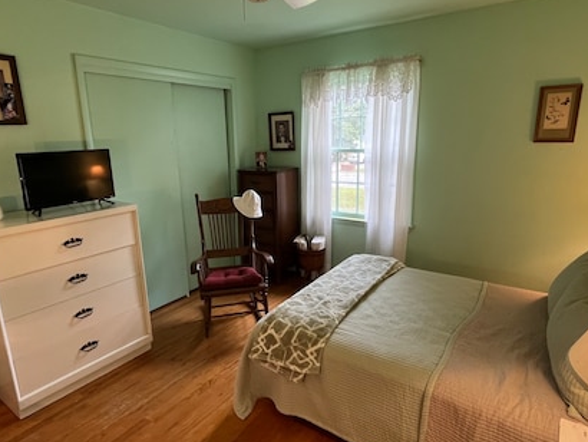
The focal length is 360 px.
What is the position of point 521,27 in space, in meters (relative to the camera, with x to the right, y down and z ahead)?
(1.63, -1.39, 2.62)

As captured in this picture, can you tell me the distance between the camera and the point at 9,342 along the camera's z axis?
1.85 meters

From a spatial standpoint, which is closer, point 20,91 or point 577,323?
point 577,323

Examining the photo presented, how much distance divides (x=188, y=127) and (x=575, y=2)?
306cm

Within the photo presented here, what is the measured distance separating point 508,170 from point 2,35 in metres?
3.55

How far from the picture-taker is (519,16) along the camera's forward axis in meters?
2.61

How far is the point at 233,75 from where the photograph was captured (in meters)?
3.61

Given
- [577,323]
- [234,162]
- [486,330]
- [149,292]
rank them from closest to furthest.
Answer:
[577,323] < [486,330] < [149,292] < [234,162]

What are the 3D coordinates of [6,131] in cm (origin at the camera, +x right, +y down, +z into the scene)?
(-176, -55, 213)

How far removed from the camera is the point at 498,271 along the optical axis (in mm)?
3005

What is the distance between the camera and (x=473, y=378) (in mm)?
1464

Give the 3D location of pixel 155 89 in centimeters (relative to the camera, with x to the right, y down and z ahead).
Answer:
(-118, -111, 300)

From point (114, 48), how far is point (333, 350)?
102 inches

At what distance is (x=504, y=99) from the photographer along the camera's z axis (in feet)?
9.08

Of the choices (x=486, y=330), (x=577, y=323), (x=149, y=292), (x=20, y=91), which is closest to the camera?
(x=577, y=323)

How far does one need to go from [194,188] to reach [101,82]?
1.22 metres

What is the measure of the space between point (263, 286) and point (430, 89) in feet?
6.97

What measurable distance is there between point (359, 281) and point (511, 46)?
207 centimetres

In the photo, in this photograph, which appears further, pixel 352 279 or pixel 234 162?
pixel 234 162

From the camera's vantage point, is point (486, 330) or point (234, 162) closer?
point (486, 330)

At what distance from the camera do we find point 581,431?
1.05 m

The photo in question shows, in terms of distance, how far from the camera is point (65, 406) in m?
2.06

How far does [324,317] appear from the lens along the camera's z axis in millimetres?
1892
